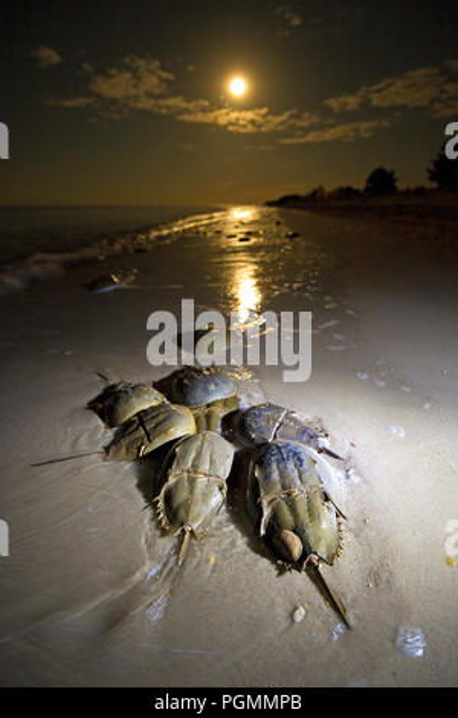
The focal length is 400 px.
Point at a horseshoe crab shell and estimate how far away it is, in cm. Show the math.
Position in the image: (293, 504)
Edge pixels: (267, 443), (327, 562)
Apparent size = sqrt((327 - 267)^2 + (562 - 443)^2) = 133 px
Real size: about 23.8 cm
Depth = focal length * real size / apparent size = 400 * 23.8 / 133 = 71.6 cm
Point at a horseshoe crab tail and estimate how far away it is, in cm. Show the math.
Position in the image: (69, 459)
Edge pixels: (31, 465), (104, 452)
Apparent size = sqrt((104 - 31)^2 + (465 - 452)^2) = 74 px
Real size: about 18.1 cm
Depth = focal length * real size / apparent size = 400 * 18.1 / 74 = 97.8 cm
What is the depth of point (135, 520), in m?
0.827
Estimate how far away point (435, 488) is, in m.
0.887
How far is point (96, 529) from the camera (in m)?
0.818
